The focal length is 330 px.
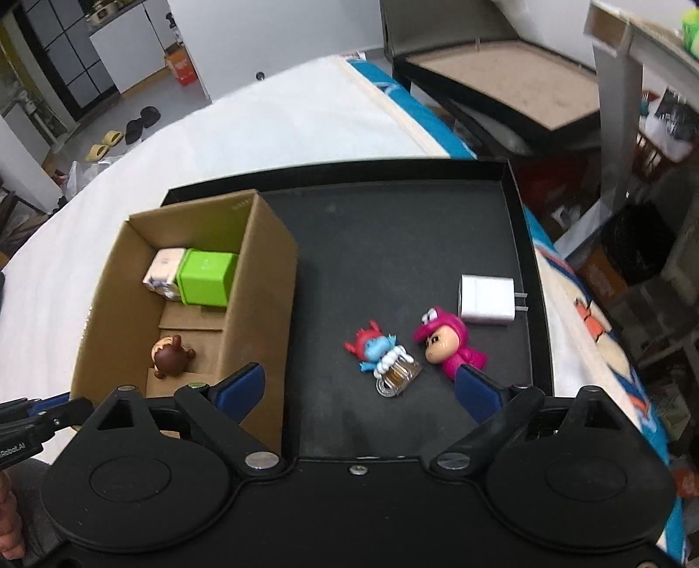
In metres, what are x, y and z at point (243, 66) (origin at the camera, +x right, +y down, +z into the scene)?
(-0.543, -1.049, 1.203)

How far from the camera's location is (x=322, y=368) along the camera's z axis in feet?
0.887

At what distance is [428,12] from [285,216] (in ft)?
2.057

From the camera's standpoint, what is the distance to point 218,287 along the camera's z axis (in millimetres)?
257

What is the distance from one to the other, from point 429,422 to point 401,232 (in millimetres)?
179

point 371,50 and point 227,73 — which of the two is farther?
point 371,50

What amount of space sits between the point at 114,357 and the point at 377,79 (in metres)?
0.540

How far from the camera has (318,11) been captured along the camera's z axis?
108.6cm

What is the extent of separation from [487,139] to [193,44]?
4.527 ft

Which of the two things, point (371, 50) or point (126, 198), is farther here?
point (371, 50)

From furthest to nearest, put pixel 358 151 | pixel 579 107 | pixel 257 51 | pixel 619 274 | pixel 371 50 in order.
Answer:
pixel 371 50, pixel 257 51, pixel 619 274, pixel 579 107, pixel 358 151

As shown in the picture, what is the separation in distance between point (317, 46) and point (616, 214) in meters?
1.465

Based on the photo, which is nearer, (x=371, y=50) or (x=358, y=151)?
(x=358, y=151)

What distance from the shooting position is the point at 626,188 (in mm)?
405

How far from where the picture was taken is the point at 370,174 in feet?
1.110

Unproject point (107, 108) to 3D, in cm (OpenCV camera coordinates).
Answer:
(-216.7, -155.5, 184.5)

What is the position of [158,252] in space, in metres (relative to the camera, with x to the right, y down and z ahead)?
(-0.204, -0.037, 0.287)

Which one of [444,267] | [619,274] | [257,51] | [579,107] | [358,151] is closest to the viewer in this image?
[444,267]

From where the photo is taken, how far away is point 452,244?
0.998 feet

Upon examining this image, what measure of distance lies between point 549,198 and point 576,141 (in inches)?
8.62

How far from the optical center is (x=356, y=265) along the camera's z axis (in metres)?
0.308

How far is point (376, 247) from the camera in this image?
1.028 feet

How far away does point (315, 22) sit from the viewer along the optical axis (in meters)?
1.134
